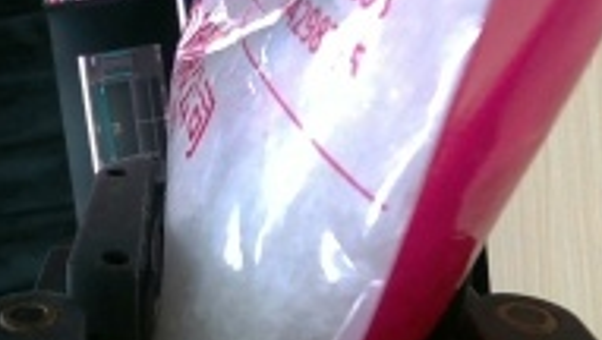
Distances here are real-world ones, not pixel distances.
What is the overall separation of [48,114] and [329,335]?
3.28 m

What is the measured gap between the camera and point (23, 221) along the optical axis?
10.426ft

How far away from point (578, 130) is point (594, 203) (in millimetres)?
41

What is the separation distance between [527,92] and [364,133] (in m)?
0.02

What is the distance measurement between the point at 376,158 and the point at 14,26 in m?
3.34

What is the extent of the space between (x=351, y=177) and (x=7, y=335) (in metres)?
0.04

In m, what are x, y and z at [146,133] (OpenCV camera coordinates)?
(-0.517, -0.120, 2.244)

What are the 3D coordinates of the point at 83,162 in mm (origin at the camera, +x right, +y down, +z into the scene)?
(-749, -28, 2279)

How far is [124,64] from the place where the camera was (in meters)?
2.21

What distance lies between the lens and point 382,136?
0.238ft

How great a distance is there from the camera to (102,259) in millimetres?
84

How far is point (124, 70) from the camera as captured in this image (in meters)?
2.21

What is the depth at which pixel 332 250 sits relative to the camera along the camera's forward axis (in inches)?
2.94

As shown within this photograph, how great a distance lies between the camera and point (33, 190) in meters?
3.16

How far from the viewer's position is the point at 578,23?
69 mm

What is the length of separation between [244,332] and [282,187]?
0.02m

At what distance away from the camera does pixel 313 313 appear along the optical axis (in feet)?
0.25

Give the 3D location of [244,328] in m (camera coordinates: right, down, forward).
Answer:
(-0.007, 0.019, 0.082)
